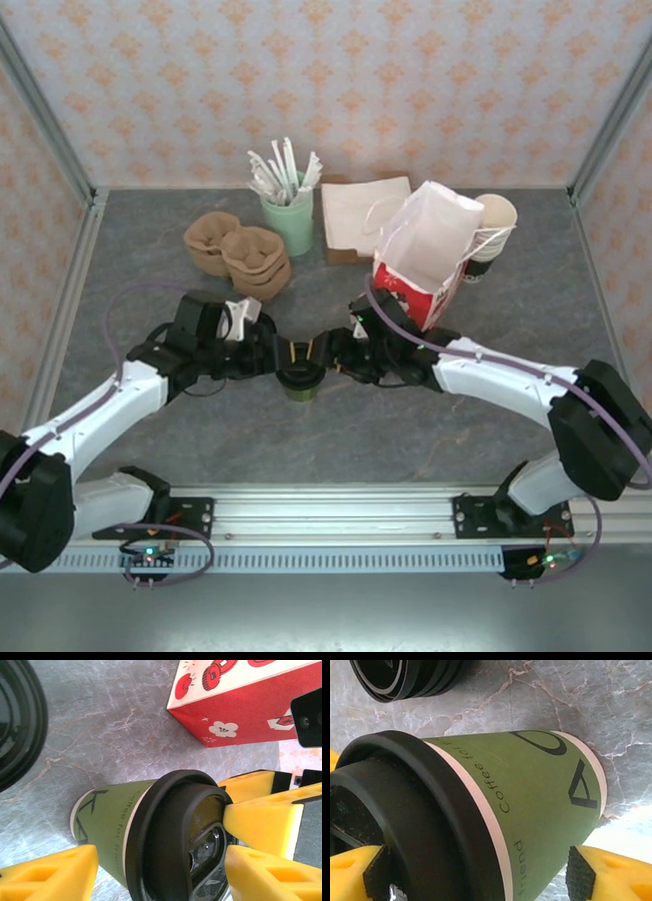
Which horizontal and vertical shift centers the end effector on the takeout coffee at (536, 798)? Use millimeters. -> Correction is 19 mm right and 3 mm up.
